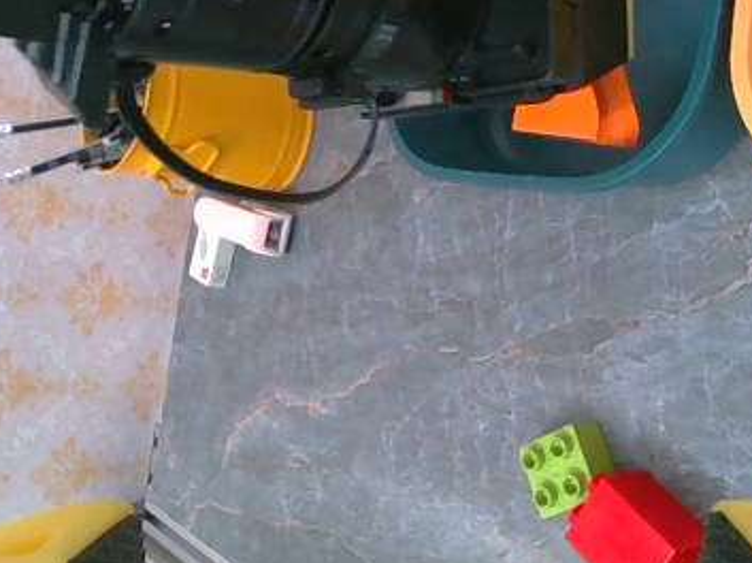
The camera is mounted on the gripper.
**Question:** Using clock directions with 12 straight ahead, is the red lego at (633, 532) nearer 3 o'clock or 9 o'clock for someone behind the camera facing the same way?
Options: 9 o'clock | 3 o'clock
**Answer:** 3 o'clock

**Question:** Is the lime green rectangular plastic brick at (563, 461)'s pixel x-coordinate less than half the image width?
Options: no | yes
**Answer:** no

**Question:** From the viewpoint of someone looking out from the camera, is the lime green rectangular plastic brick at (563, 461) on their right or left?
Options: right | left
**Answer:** right

